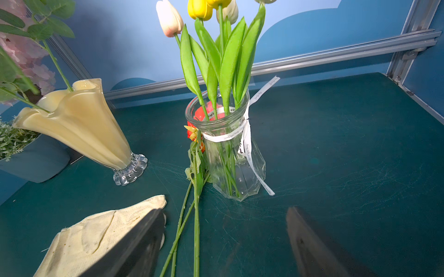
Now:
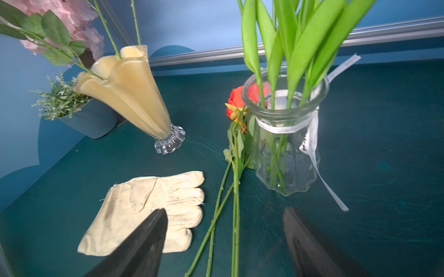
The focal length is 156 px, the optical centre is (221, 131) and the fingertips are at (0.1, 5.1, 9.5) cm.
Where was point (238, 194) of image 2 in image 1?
[197, 208]
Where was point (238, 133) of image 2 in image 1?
[196, 151]
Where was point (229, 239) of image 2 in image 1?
[191, 256]
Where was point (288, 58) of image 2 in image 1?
[219, 82]
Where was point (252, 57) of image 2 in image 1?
[193, 82]
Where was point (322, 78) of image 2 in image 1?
[244, 93]
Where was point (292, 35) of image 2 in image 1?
[218, 64]
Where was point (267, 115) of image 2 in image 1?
[206, 126]
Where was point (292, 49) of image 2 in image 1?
[219, 75]
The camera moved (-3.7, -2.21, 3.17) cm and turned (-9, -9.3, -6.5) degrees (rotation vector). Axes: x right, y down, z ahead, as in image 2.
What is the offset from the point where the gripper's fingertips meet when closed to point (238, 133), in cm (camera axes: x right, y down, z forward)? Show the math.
Match in image 1: (196, 151)
Lens distortion: small
Corrected for the turn = (196, 151) rotated by (9, 9.3, 6.5) degrees = (221, 125)
Parallax in x = 221 - 238 = -17 px
Pixels from centre = 221 - 221 = 0 px
Depth = (focal length * move right - pixels from centre * move ahead) / parallax = (156 * (-3.7) - 0 * 3.17) / (-17) = (-577.2 - 0) / (-17) = -577.2 / (-17) = 34.0 cm
Right of the camera = (x - centre x) * depth / focal length = (238 - 221) * 34.0 / 156 = 3.7 cm
Down from the camera = (y - centre y) * depth / focal length = (133 - 131) * 34.0 / 156 = 0.4 cm
From the fingertips = (right, down, depth) - fingertips = (3.7, 0.4, 34.0) - (0.1, 5.1, 9.5) = (3.6, -4.7, 24.5) cm
Would the fingertips close on that exact spot? no
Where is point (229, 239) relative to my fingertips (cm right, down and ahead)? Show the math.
Match in image 1: (191, 256)
Lens distortion: small
Corrected for the turn = (191, 256) rotated by (9, 9.3, 6.5) degrees = (207, 216)
Parallax in y = 216 - 239 = -23 px
Pixels from centre = 216 - 131 = 85 px
Depth = (focal length * move down - pixels from centre * move ahead) / parallax = (156 * (-2.21) - 85 * 3.17) / (-23) = (-344.76 - 269.45) / (-23) = -614.21 / (-23) = 26.7 cm
Right of the camera: about 1.2 cm
Down from the camera: about 17.4 cm
From the fingertips = (right, down, depth) - fingertips = (1.2, 17.4, 26.7) - (0.1, 5.1, 9.5) = (1.1, 12.3, 17.2) cm
Would the fingertips close on that exact spot? no
